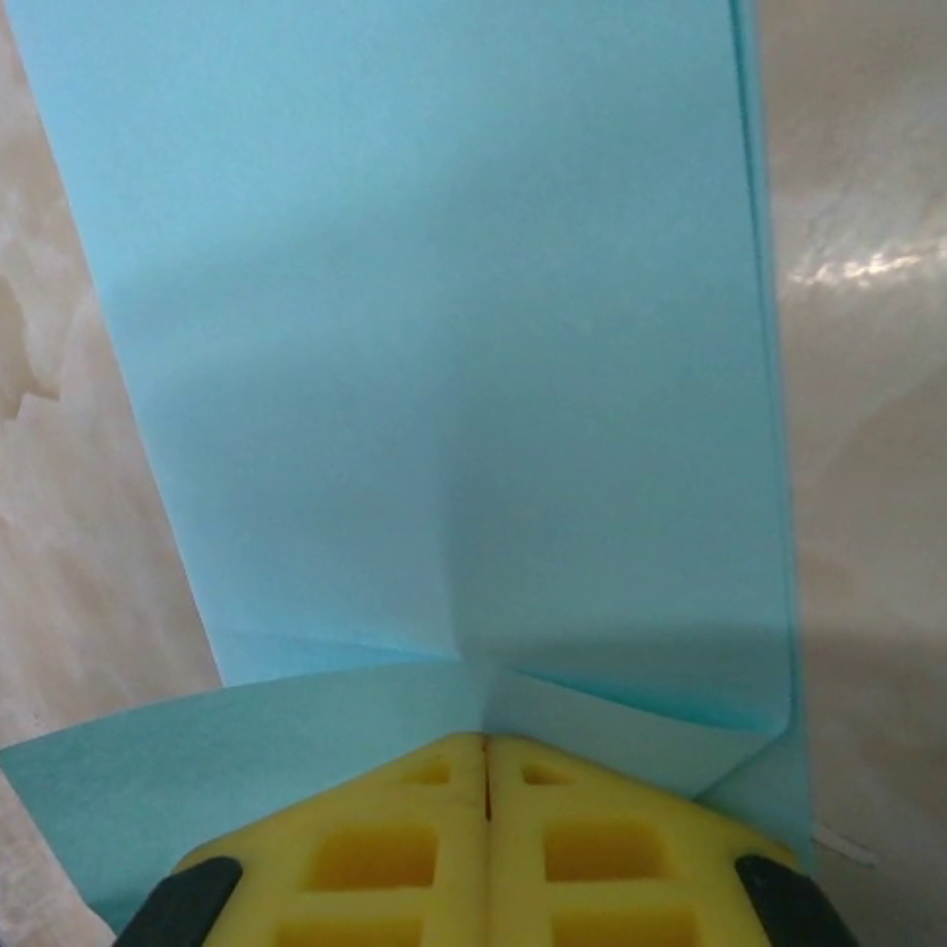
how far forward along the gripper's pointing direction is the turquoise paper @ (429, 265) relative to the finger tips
Ignoring sideways offset, the turquoise paper @ (429, 265) is ahead of the fingertips along the approach axis by 0.9 cm.
